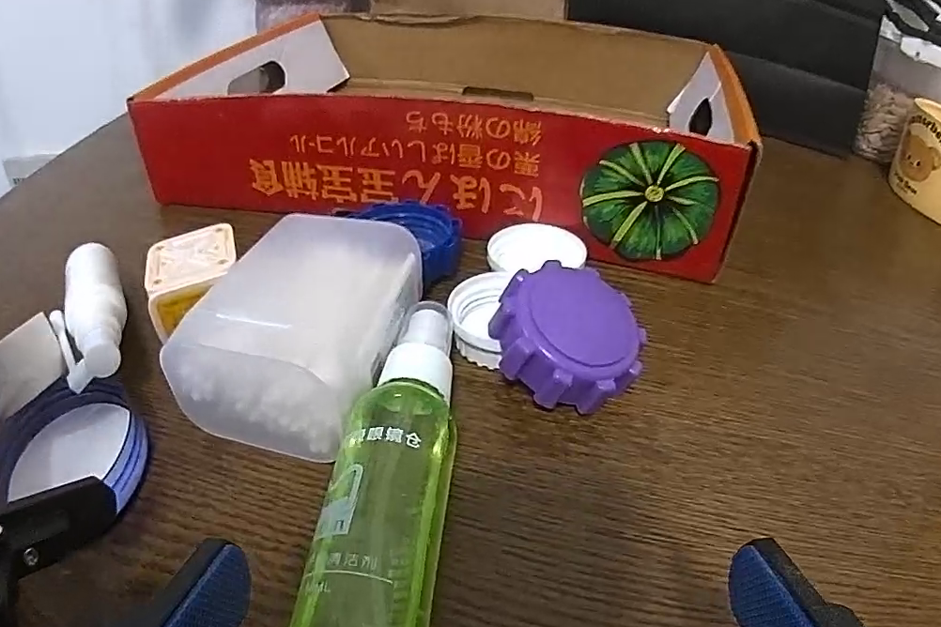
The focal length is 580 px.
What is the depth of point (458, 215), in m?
0.256
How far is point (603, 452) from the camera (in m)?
0.180
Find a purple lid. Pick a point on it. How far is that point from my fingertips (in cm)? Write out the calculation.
Where the fingertips would meet: pixel (496, 529), depth ≈ 12.9 cm
Purple lid: pixel (570, 338), depth ≈ 17.9 cm
Forward = object depth − fingertip depth = 17.9 − 12.9 = 5.0 cm
Right of the fingertips ≈ 2.3 cm
Down from the fingertips ≈ -4.7 cm
Distance = √(forward² + right² + down²) = √(5.0² + 2.3² + (-4.7)²) = 7.2 cm
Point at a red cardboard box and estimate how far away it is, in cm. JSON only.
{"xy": [627, 139], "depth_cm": 20.8}
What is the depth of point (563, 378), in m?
0.174
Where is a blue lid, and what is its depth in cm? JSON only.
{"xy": [439, 232], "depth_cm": 23.6}
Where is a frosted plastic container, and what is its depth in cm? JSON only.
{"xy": [277, 350], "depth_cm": 15.2}
